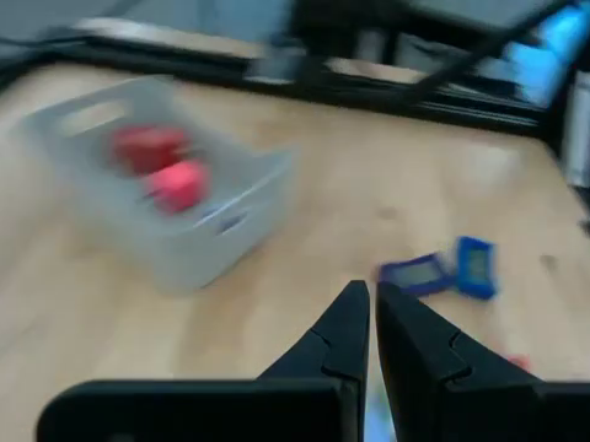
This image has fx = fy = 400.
Input: What depth does the camera see the point at (296,319) at?
Output: 12.9 in.
Input: Does the point at (391,373) appear closer to the camera than the point at (209,146) in this picture? True or false?
Output: True.
Input: How much is the distance from the point at (209,146) to the point at (391,373)?
Output: 14.4 in.
